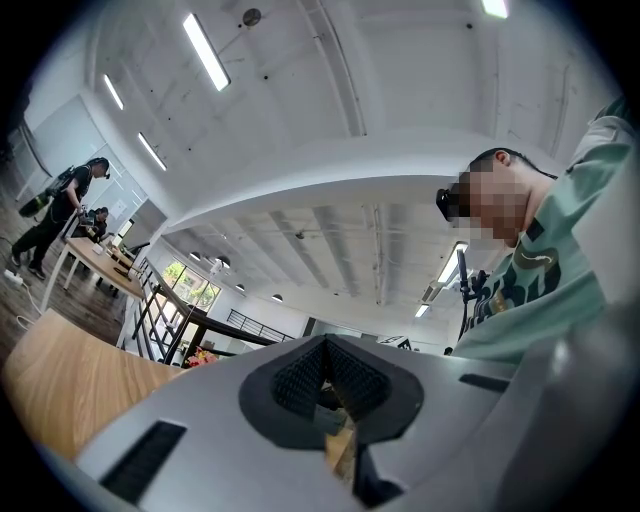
Query: What's the extra depth of the spot at pixel <327, 240> beyond the spot at pixel <464, 243>?
Result: 2.1 m.
Query: Tell me if the spot at pixel <370, 330> is nearer to the camera than 3 m. Answer yes or no.
Result: No.
Query: Which one's further back, the spot at pixel <262, 331> or the spot at pixel <408, 134>?
Result: The spot at pixel <262, 331>.
Query: What distance separates the spot at pixel <370, 330> from the spot at pixel <408, 134>?
Result: 6.3 m.
Query: From the camera, how far is the spot at pixel <202, 308>?
Result: 7.0 m.
Query: For this image, determine the depth of the spot at pixel <268, 228>.
Result: 4.6 m.
Query: Please determine how far apart the spot at pixel <464, 243> and the spot at pixel <327, 240> are.
Result: 2.9 m.
